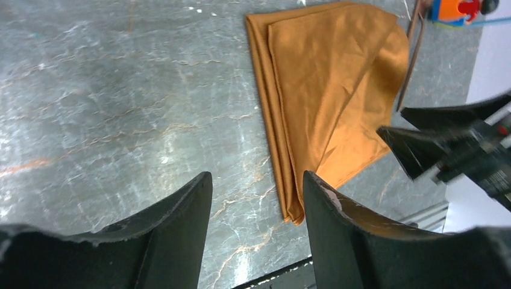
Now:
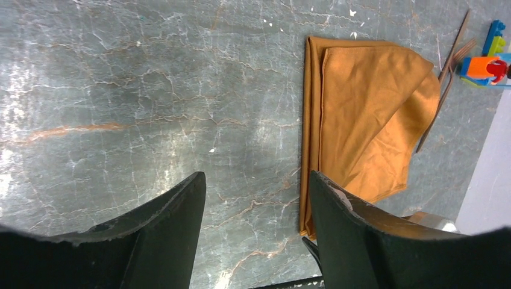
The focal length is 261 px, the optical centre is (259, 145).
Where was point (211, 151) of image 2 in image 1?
[164, 162]
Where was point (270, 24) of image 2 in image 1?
[199, 11]
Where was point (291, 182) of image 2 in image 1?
[263, 173]
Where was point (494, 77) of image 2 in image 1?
[468, 16]
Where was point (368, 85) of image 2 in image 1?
[329, 54]
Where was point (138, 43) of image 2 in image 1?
[41, 66]
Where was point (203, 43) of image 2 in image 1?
[123, 49]
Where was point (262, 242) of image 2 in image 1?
[245, 238]
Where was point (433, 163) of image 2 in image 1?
hidden
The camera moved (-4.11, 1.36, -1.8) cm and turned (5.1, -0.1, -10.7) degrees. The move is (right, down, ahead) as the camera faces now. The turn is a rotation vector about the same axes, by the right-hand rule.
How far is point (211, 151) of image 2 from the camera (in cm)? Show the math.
In image 1: (164, 162)
Lens distortion: small
Corrected for the turn = (164, 162) rotated by (-5.1, 0.1, 10.7) degrees = (160, 167)
Disparity in x = 160 - 211 = -51 px
Pixels from centre = 160 - 259 = -99 px
Depth = (focal length × move right - pixels from centre × move ahead) / disparity = (261 × (-4.11) - (-99) × (-1.8)) / (-51) = (-1072.71 - 178.2) / (-51) = -1250.91 / (-51) = 24.5 cm
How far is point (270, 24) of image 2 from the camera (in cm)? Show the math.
In image 1: (199, 11)
Lens distortion: small
Corrected for the turn = (199, 11) rotated by (-5.1, 0.1, 10.7) degrees = (225, 31)
Disparity in x = 225 - 270 = -45 px
Pixels from centre = 225 - 259 = -34 px
Depth = (focal length × move right - pixels from centre × move ahead) / disparity = (261 × (-4.11) - (-34) × (-1.8)) / (-45) = (-1072.71 - 61.2) / (-45) = -1133.91 / (-45) = 25.2 cm
